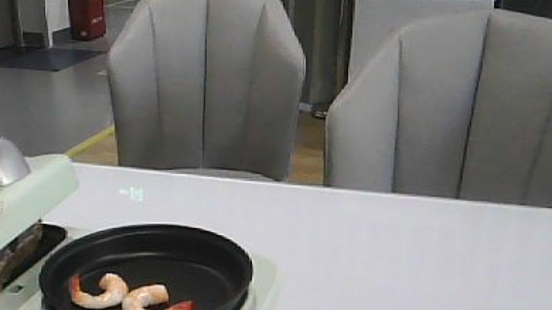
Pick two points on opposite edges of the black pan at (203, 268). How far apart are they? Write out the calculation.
Real size ≈ 15.8 cm
Edges: (40, 283), (248, 283)
Apparent size = 248 - 40 = 208 px
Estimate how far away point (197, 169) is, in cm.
188.8
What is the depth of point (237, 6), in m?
1.748
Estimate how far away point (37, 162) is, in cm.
60.1
